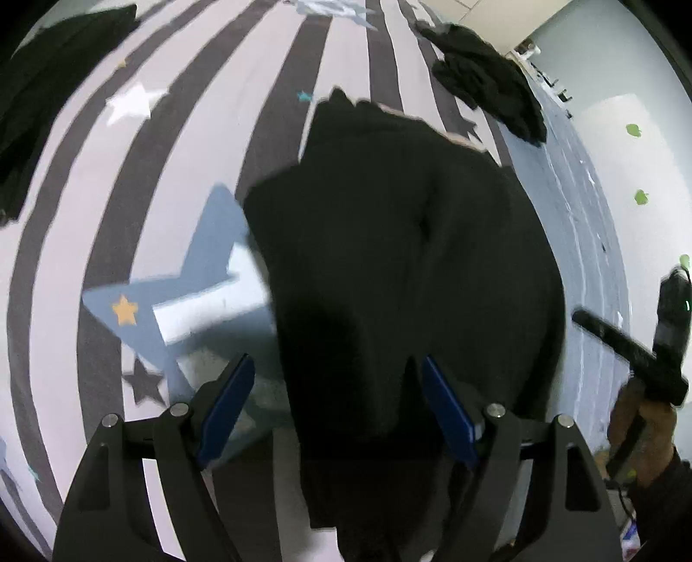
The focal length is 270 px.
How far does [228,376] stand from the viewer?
88mm

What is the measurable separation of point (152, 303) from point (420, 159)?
19.8 centimetres

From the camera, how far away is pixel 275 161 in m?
0.186

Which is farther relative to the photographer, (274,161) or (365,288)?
(274,161)

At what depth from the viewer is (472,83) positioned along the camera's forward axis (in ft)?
0.959

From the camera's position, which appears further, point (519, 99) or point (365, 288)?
point (519, 99)

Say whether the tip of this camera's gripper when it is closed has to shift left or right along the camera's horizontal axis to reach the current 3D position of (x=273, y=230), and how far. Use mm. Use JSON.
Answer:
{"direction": "left", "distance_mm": 37}

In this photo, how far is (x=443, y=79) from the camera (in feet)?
0.977

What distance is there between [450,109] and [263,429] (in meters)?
0.416

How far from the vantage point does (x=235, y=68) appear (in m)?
0.190

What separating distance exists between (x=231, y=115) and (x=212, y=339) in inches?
7.13

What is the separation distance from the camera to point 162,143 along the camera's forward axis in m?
0.156

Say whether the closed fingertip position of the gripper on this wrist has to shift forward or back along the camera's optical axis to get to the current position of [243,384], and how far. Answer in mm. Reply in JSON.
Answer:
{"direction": "back", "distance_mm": 34}

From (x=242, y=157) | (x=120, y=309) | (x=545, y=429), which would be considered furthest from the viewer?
(x=242, y=157)

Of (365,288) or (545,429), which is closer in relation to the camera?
(545,429)

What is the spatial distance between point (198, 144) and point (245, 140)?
3.8 cm

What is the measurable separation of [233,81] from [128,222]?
16.6 centimetres

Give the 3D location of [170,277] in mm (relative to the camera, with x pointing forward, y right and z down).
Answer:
(146, -108, -4)

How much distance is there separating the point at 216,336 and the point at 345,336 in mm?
83

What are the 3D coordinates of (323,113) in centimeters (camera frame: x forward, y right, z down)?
(20.2, -1.5, -15.2)

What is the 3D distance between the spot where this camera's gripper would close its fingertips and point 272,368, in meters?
0.053

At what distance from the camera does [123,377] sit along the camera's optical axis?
0.121 meters

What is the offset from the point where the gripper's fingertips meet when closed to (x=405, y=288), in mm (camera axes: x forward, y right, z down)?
(4, 34, -32)

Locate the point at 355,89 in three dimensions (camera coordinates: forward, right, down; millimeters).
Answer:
(234, 17, -212)

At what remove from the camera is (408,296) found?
13.4 cm

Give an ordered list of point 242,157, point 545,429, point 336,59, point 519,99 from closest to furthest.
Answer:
point 545,429 < point 242,157 < point 336,59 < point 519,99

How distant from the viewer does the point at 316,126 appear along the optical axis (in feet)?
0.652
